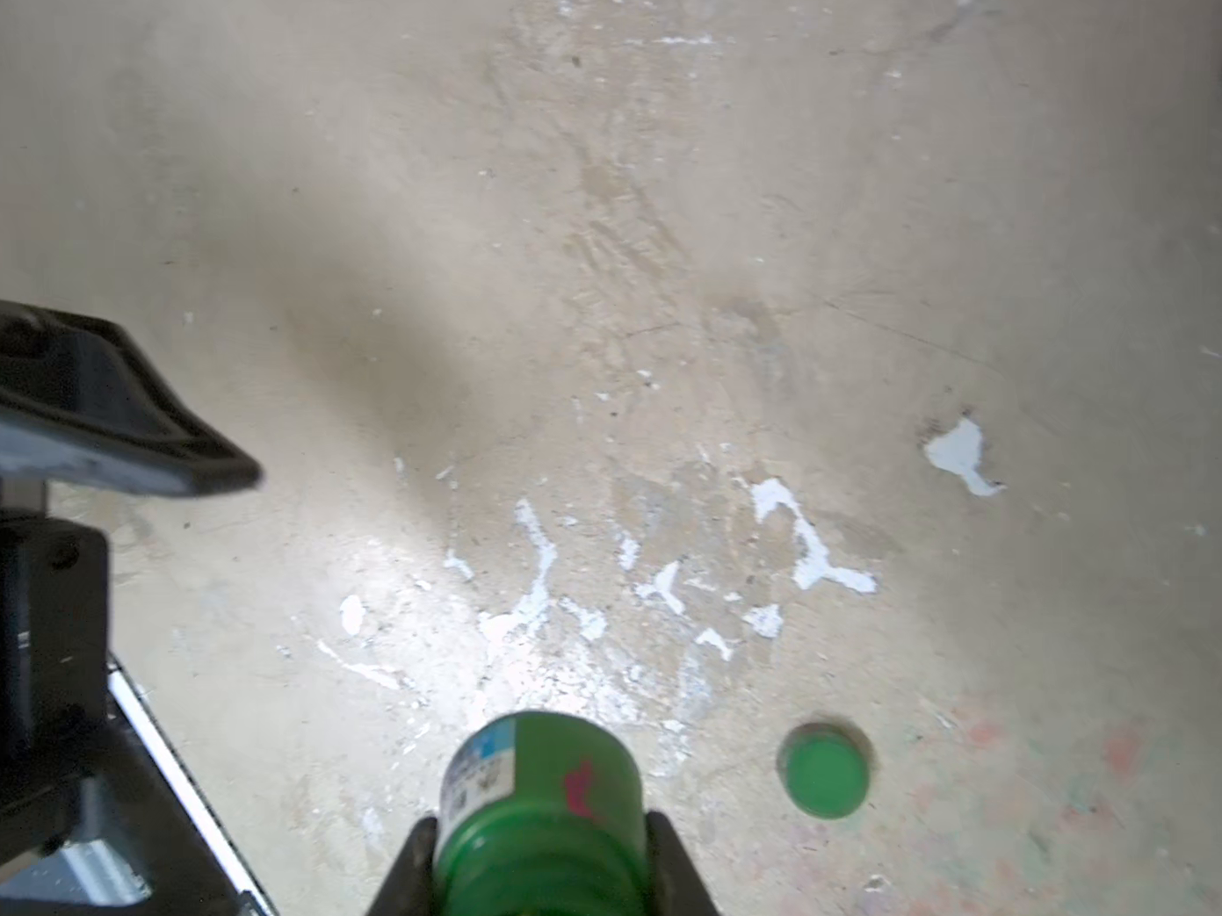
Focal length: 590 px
Q: For my lab report, what is the width of the green lid at (x=827, y=768)? [centimetres]
A: 3.4 centimeters
Q: What's the distance from my viewpoint to the paint jar? [centimetres]
A: 6.8 centimeters
Q: camera to the green lid at (x=827, y=768) distance pls
[centimetres]
A: 24.2 centimeters
Q: What is the Euclidean distance between the green lid at (x=827, y=768) and the paint jar at (x=539, y=874)? [centimetres]
A: 22.0 centimeters
